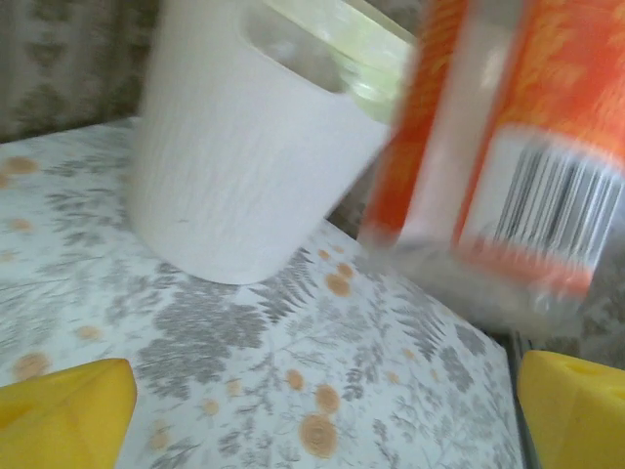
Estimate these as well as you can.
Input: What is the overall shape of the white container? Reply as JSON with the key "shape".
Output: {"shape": "tapered cylinder"}
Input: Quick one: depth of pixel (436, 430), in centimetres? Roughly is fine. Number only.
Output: 43
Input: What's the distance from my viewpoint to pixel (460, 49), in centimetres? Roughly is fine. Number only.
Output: 12
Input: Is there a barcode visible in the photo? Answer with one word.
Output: Yes
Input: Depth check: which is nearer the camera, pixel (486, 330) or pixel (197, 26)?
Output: pixel (197, 26)
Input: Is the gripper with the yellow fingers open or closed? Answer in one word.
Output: Open
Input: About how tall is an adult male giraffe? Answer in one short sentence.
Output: An adult male giraffe is about 5 to 5.5 metres tall.
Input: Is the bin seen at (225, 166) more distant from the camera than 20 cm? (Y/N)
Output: Y
